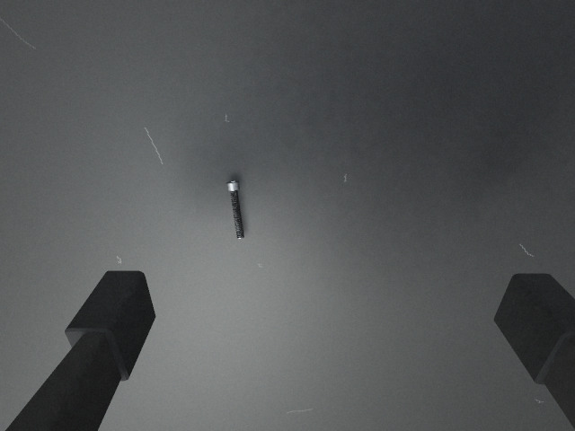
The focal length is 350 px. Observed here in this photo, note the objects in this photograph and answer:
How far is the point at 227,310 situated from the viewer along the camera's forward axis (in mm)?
142

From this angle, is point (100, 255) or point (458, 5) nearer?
point (458, 5)

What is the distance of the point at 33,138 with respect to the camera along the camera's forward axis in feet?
0.414

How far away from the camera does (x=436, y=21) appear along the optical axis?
0.113m

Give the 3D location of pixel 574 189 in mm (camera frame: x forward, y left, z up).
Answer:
(126, -104, 9)

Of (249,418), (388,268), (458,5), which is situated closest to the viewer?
(458,5)

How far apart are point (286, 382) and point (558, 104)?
148 millimetres

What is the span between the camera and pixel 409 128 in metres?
0.122

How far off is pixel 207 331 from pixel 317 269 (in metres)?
0.053

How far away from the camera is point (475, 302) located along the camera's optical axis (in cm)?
13.8

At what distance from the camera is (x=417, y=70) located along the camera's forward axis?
0.117 meters

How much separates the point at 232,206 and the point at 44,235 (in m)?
0.075

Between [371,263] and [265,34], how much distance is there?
0.298ft

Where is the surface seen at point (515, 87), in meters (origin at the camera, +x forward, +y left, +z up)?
(0.118, -0.077, 0.044)

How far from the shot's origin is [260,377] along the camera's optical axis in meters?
0.150

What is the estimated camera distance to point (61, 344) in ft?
0.486

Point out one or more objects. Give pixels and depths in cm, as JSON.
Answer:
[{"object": "bolt", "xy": [235, 206], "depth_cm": 12.7}]

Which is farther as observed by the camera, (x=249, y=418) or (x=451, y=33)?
(x=249, y=418)
